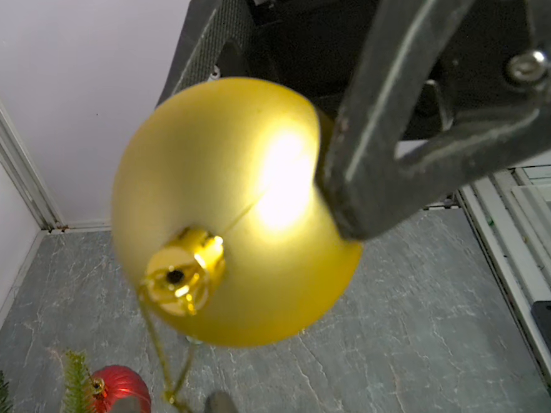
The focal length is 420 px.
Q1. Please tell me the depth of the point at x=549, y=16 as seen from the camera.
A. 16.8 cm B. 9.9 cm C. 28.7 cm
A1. B. 9.9 cm

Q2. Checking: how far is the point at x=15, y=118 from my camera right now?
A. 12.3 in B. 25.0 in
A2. B. 25.0 in

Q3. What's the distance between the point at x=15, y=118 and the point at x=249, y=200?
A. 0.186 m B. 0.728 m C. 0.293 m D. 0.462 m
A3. B. 0.728 m

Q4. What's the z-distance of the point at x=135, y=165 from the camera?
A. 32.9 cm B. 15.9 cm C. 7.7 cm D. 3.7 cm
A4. C. 7.7 cm

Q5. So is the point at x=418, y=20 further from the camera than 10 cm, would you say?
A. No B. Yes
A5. A. No

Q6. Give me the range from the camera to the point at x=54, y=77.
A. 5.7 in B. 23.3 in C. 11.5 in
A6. B. 23.3 in

